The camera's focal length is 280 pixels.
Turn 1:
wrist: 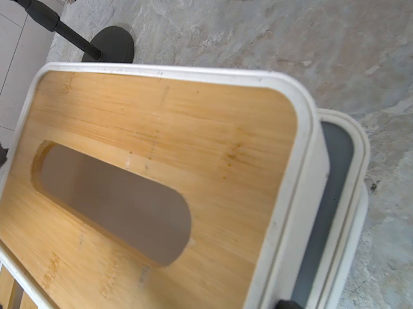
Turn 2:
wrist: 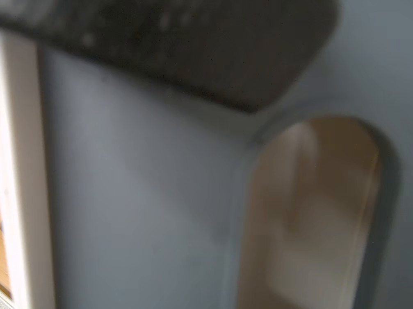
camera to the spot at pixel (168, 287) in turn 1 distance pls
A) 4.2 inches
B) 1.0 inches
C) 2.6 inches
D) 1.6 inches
A
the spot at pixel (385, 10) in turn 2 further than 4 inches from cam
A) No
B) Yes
A
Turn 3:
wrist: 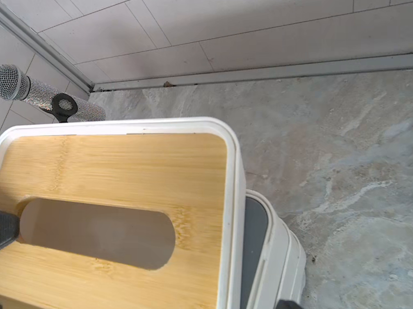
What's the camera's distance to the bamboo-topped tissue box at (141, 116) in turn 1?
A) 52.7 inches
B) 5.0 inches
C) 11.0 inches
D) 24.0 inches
B
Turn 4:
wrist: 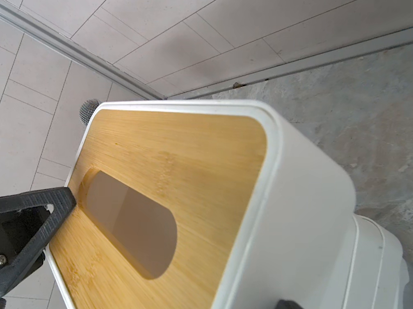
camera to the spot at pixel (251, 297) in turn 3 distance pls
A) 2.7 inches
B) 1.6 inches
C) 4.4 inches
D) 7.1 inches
D
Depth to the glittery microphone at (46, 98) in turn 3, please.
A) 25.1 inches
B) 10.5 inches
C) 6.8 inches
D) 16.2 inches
D
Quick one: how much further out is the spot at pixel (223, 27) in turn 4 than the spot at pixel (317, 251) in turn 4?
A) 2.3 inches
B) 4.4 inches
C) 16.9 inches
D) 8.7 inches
C
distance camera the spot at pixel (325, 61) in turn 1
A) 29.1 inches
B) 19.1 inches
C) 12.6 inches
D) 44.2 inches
C
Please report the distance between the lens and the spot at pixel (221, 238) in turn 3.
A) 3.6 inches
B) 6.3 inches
B
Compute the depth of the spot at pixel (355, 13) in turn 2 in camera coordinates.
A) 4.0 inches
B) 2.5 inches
B
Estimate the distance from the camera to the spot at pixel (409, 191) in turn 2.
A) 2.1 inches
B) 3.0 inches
B
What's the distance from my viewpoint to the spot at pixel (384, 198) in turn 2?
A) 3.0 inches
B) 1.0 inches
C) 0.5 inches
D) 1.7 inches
A
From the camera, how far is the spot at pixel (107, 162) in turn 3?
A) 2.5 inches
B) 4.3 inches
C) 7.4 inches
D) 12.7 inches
C
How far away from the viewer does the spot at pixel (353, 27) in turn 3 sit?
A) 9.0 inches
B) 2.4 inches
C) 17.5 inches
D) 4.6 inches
C
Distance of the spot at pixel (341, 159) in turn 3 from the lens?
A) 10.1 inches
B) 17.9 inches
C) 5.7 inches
B
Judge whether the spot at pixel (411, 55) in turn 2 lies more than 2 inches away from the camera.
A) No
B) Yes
B
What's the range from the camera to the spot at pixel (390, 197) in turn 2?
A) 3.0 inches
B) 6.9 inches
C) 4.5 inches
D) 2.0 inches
A
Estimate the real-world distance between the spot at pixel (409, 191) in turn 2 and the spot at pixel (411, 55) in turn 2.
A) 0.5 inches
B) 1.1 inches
B
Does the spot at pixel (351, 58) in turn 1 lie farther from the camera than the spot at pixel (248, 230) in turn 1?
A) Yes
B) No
A
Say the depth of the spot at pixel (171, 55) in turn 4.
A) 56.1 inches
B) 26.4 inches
B
